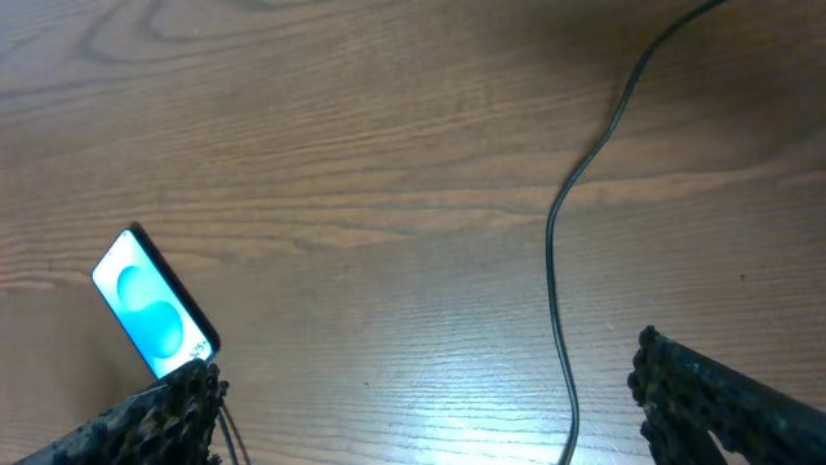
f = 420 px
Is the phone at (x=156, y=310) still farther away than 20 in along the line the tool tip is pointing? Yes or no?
no
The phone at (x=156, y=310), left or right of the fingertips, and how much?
9.4 in left
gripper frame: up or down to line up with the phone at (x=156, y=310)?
down
